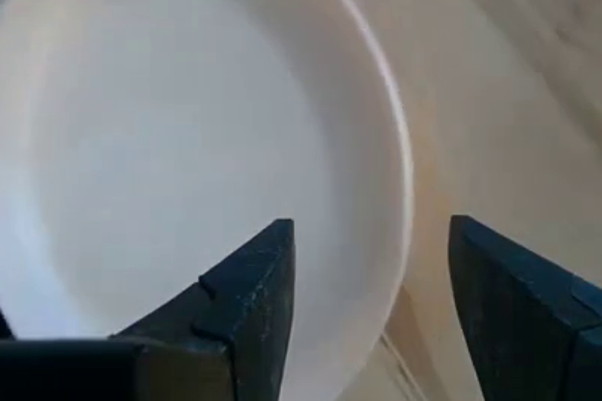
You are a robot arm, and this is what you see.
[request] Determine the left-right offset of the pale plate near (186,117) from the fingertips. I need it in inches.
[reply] left by 2.5 in
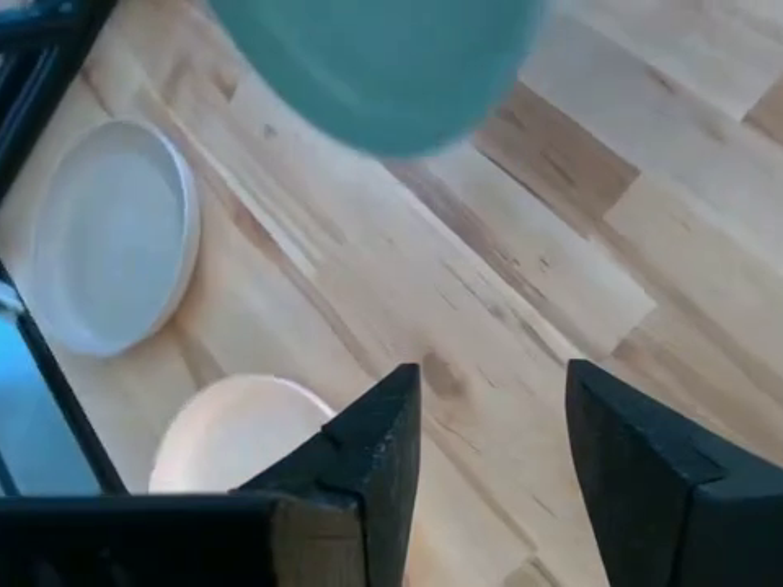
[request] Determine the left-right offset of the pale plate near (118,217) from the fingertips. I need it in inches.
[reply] left by 11.1 in
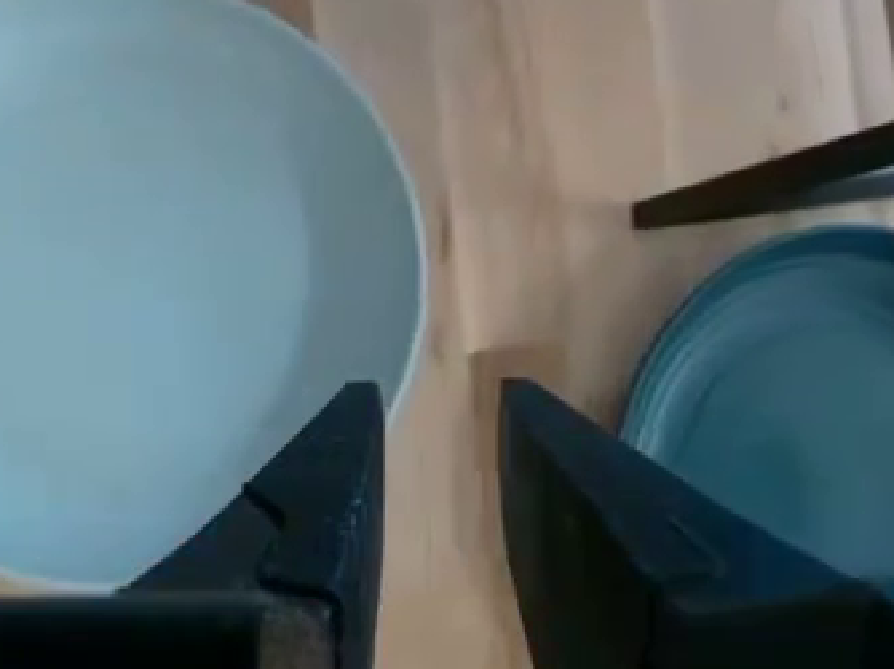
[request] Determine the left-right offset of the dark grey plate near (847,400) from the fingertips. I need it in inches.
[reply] right by 7.2 in
